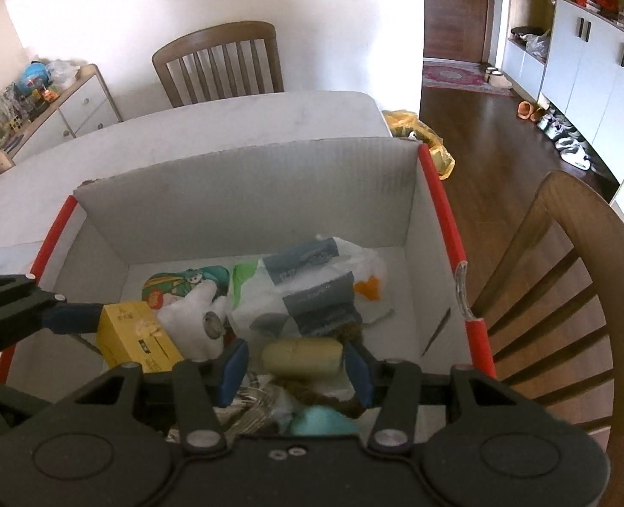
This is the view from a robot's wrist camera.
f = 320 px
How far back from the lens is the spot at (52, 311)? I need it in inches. 4.9 inches
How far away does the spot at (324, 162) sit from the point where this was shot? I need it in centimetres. 20.6 centimetres
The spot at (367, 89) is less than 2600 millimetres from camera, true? yes
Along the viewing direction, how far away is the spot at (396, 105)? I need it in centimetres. 118.2 centimetres
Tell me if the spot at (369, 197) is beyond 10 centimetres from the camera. yes
